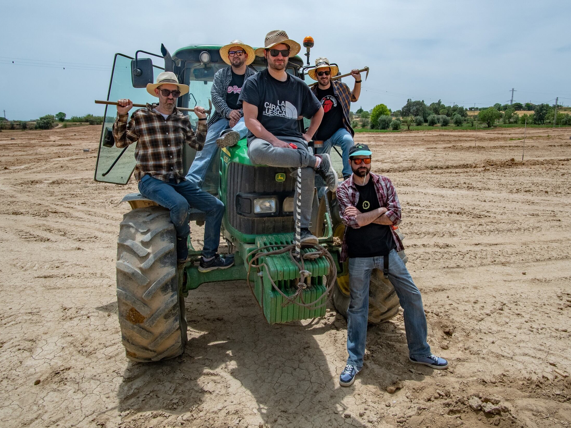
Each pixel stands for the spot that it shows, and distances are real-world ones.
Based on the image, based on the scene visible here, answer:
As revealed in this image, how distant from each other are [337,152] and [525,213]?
17.6 ft

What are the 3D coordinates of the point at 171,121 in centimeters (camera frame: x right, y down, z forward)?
(-103, -83, 411)

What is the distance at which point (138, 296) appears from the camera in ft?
11.9

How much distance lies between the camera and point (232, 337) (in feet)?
15.4

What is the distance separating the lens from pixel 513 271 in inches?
247

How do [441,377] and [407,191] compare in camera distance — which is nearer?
[441,377]

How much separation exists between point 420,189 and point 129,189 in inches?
325

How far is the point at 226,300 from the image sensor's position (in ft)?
18.6

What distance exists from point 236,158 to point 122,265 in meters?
1.29

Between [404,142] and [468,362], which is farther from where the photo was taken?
[404,142]

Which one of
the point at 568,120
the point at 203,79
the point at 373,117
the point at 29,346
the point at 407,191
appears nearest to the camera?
the point at 29,346

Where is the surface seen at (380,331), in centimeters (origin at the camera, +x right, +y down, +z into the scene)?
(101, 126, 476)

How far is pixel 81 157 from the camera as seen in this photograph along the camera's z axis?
19.3 m

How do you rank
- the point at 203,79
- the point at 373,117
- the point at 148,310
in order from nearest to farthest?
the point at 148,310 < the point at 203,79 < the point at 373,117

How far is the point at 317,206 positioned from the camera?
442 centimetres

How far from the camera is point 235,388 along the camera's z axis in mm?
3807

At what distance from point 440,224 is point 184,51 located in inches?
224

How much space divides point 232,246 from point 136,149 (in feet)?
4.68

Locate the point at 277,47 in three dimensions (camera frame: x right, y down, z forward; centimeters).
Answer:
(-7, -140, 377)

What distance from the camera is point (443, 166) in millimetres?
15321

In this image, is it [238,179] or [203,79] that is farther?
[203,79]

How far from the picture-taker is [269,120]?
3.92 m

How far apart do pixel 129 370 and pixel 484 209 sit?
26.3 ft
